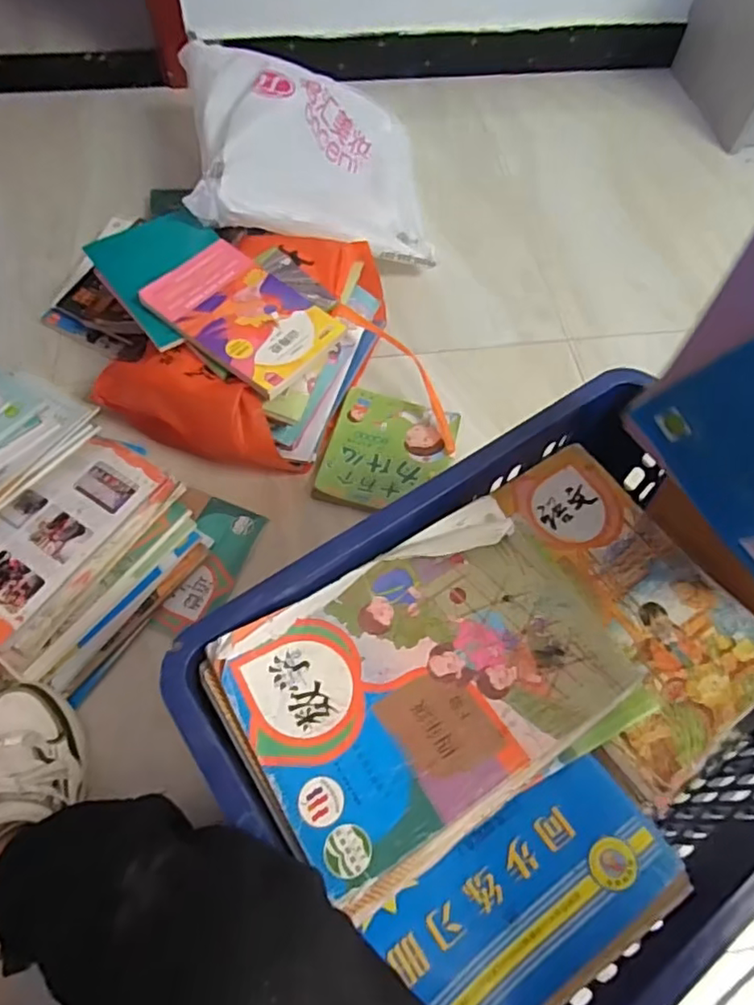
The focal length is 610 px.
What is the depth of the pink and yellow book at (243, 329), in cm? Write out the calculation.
Edges: (175, 267), (312, 367)
Real size ≈ 21.8 cm
Apparent size = √((312 − 175)² + (367 − 267)²) = 170 px
Distance = focal length × real size ÷ apparent size = 610 × 21.8 ÷ 170 = 78.2 cm
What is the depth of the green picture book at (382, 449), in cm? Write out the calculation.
Edges: (332, 430), (451, 464)
Real size ≈ 17.3 cm
Apparent size = √((451 − 332)² + (464 − 430)²) = 124 px
Distance = focal length × real size ÷ apparent size = 610 × 17.3 ÷ 124 = 85.1 cm
